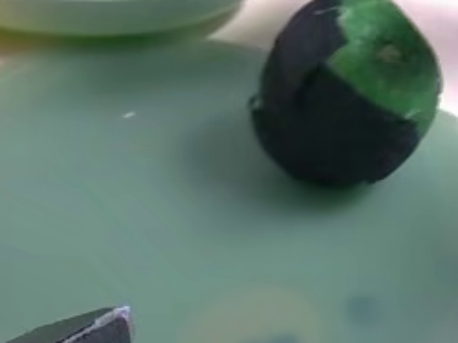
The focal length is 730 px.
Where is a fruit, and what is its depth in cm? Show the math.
Pixel: (345, 85)
Opposite edges: (275, 162), (413, 24)
Apparent size = √((413 − 275)² + (162 − 24)²) = 195 px
Physical size ≈ 6.1 cm
Depth = focal length × physical size ÷ apparent size = 730 × 6.1 ÷ 195 = 22.8 cm
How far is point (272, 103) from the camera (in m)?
0.23
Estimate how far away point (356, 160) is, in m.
0.23
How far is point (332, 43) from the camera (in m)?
0.21
